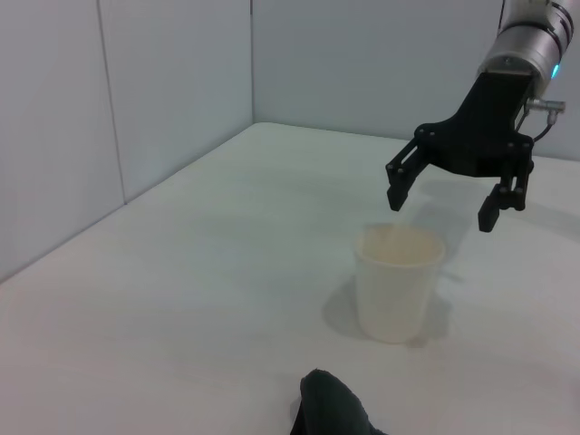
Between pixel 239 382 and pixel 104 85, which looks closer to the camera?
pixel 239 382

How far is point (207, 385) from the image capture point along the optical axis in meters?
0.413

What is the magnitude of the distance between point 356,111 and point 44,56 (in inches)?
21.06

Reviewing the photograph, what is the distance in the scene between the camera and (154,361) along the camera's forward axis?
43.6cm

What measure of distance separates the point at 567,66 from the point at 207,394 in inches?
27.70

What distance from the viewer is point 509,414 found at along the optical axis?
0.395m

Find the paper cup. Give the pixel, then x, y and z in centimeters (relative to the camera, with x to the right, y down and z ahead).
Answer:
(396, 282), at (8.6, 4.8, 42.4)

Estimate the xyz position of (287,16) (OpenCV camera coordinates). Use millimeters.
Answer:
(6, -331, 903)

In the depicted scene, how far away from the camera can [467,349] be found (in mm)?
456

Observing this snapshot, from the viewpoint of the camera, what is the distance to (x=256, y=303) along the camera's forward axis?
50.8cm

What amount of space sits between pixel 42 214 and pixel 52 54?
157mm

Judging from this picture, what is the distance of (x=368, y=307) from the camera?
1.461ft

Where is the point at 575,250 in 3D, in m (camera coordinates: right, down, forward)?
(0.316, 0.033, 0.606)

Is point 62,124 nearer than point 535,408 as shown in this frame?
No

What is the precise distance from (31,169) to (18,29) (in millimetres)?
129

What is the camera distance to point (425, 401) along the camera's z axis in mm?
404

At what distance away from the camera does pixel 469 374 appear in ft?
1.408

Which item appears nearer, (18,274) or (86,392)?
(86,392)
